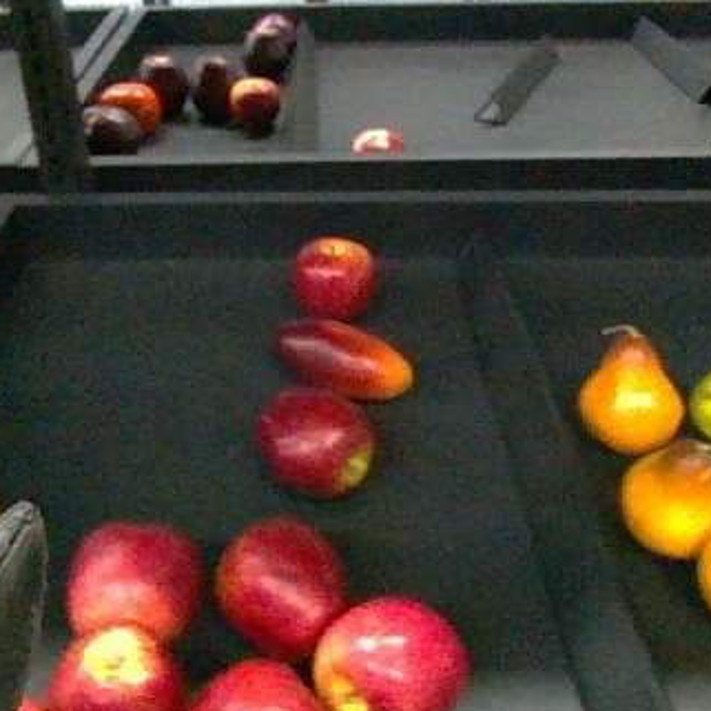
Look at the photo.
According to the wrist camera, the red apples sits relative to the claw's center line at 0.33 m down.
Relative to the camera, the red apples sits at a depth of 0.48 m.
